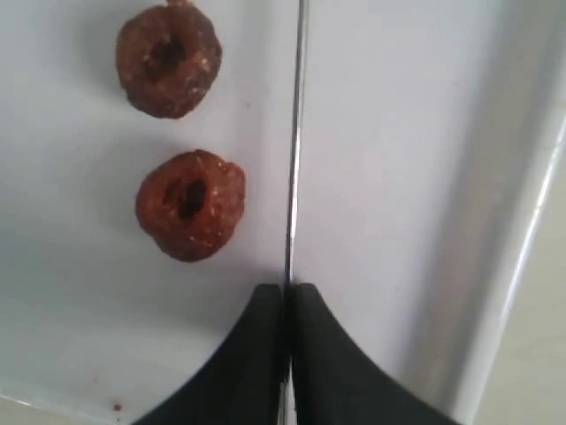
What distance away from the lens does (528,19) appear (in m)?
0.11

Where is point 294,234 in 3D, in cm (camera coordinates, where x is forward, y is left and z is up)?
(12.3, -0.4, -1.1)

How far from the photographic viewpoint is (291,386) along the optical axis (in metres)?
0.13

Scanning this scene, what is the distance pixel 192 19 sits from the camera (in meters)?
0.10

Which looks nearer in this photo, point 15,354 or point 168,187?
point 168,187

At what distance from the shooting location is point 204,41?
0.10 m

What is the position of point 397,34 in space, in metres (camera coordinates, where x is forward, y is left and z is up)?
(0.112, -0.030, 0.041)

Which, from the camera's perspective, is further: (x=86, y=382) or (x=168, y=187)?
(x=86, y=382)

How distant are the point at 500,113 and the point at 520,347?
6.4 centimetres

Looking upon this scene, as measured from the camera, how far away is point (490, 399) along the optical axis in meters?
0.12

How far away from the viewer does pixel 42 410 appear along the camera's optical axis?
14.3 centimetres

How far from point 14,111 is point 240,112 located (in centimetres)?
6.6

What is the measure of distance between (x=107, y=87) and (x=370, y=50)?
0.238 ft

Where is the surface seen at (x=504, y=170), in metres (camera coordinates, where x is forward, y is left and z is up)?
(0.111, -0.056, 0.006)

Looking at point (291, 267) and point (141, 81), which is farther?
point (291, 267)

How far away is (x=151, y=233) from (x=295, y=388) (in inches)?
1.97

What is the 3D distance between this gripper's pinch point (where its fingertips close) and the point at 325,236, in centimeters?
2.4

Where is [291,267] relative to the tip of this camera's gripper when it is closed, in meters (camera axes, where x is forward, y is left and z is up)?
(0.003, -0.001, 0.013)

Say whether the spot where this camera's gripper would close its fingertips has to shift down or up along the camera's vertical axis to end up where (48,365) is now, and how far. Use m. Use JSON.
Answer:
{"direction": "down", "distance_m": 0.019}

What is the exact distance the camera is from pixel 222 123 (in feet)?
0.40

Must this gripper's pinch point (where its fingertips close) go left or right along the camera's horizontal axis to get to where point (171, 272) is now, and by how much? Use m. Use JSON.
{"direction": "left", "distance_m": 0.034}

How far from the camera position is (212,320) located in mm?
129

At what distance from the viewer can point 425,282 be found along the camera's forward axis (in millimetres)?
121

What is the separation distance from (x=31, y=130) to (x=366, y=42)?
9.8cm

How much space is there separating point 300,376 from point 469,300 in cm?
5.3
